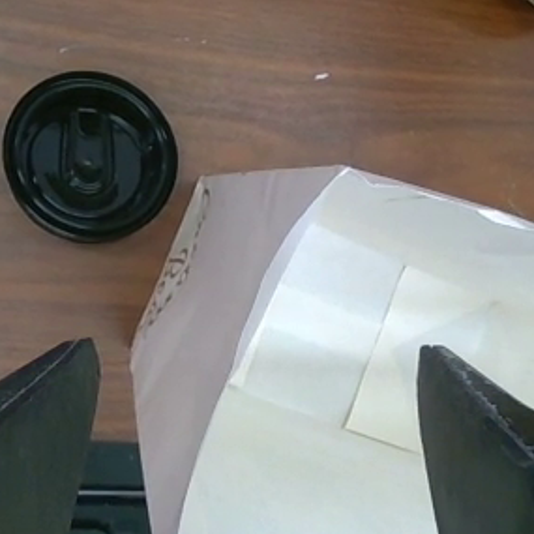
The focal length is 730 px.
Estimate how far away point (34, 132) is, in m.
0.377
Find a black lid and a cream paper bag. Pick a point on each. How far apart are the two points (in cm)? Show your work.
Black lid: at (89, 143), depth ≈ 39.3 cm
Cream paper bag: at (306, 287), depth ≈ 44.7 cm
Gap across the image ≈ 14.3 cm
Depth gap = 44.7 - 39.3 = 5.4 cm
Straight-line distance = √(gap across the image² + depth gap²) = √(14.3² + 5.4²) = 15.3 cm
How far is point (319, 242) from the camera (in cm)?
44.8
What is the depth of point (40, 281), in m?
0.410
